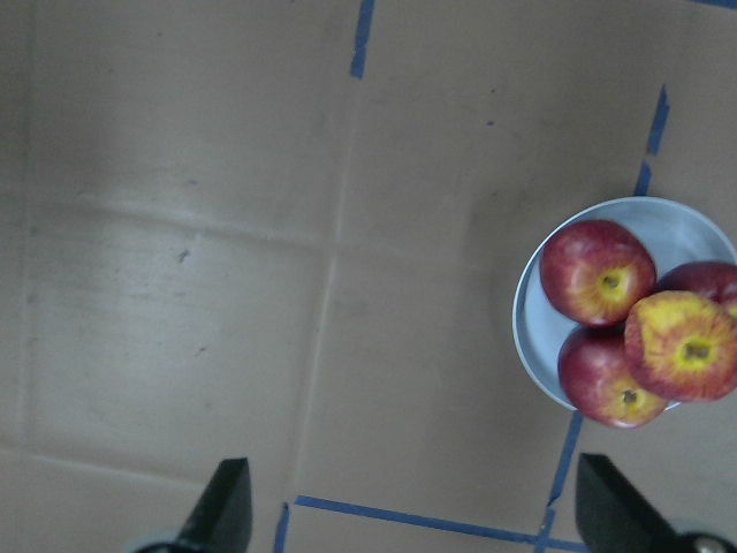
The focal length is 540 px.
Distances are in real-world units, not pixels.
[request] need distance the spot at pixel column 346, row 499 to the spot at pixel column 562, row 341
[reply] About 23.7 cm
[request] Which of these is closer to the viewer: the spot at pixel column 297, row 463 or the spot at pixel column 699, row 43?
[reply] The spot at pixel column 699, row 43
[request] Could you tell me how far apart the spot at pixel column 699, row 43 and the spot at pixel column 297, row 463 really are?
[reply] About 47.1 cm
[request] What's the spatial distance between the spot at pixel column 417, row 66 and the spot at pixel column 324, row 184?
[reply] About 11.5 cm
